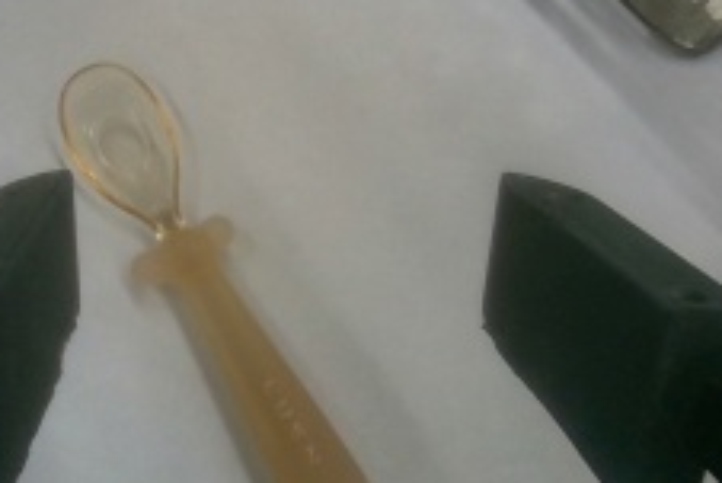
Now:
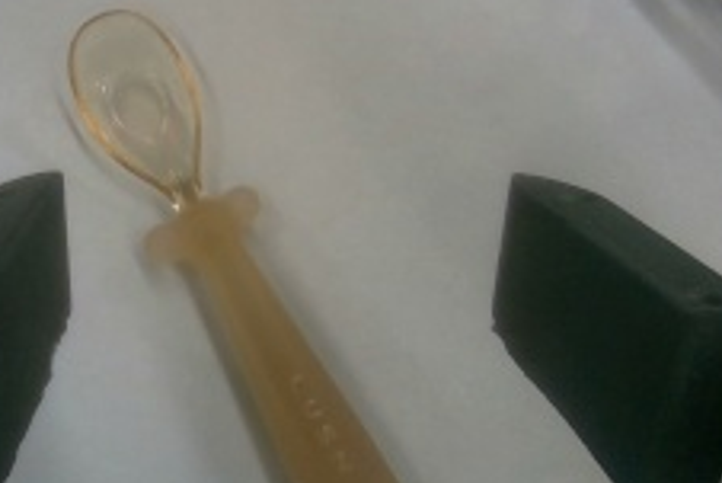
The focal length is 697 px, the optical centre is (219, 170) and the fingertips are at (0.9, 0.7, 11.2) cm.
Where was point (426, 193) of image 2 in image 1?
[386, 215]
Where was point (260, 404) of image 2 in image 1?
[237, 409]
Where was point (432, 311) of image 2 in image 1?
[394, 321]
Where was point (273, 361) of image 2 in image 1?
[248, 369]
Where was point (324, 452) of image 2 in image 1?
[294, 448]
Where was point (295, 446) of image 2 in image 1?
[269, 443]
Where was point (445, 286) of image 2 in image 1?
[406, 297]
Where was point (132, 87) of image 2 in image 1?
[117, 131]
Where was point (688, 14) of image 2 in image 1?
[614, 48]
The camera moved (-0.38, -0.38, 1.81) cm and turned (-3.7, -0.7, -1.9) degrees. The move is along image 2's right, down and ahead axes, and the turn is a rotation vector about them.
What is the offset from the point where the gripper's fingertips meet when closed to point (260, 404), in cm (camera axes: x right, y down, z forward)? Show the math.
In image 1: (237, 409)
Lens distortion: small
Corrected for the turn = (237, 409) rotated by (3.7, 0.7, 1.9) degrees = (238, 360)
Disparity in y = 360 − 404 = -44 px
Pixels from centre = 360 − 170 = 190 px
Depth = (focal length × move down − pixels from centre × move ahead) / disparity = (697 × (-0.38) − 190 × 1.81) / (-44) = (-264.86 − 343.9) / (-44) = -608.76 / (-44) = 13.8 cm
Right of the camera = (x − centre x) × depth / focal length = (260 − 219) × 13.8 / 697 = 0.8 cm
Down from the camera = (y − centre y) × depth / focal length = (404 − 170) × 13.8 / 697 = 4.6 cm
From the fingertips = (right, down, depth) − fingertips = (0.8, 4.6, 13.8) − (0.9, 0.7, 11.2) = (-0.1, 3.9, 2.6) cm
Between the fingers? no
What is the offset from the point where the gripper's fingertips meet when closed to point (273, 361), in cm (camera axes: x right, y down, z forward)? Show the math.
In image 1: (248, 369)
Lens distortion: small
Corrected for the turn = (248, 369) rotated by (3.7, 0.7, 1.9) degrees = (250, 322)
Disparity in y = 322 − 361 = -39 px
Pixels from centre = 322 − 170 = 152 px
Depth = (focal length × move down − pixels from centre × move ahead) / disparity = (697 × (-0.38) − 152 × 1.81) / (-39) = (-264.86 − 275.12) / (-39) = -539.98 / (-39) = 13.8 cm
Right of the camera = (x − centre x) × depth / focal length = (273 − 219) × 13.8 / 697 = 1.1 cm
Down from the camera = (y − centre y) × depth / focal length = (361 − 170) × 13.8 / 697 = 3.8 cm
From the fingertips = (right, down, depth) − fingertips = (1.1, 3.8, 13.8) − (0.9, 0.7, 11.2) = (0.2, 3.1, 2.6) cm
Between the fingers? no
